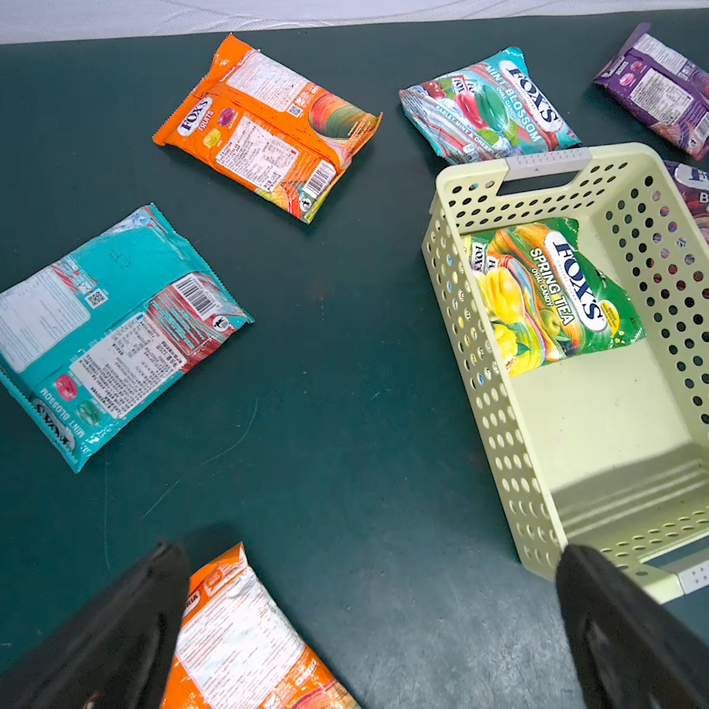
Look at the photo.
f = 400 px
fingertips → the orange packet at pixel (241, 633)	0.201 meters
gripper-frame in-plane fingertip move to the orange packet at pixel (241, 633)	left 0.079 meters; down 0.168 meters
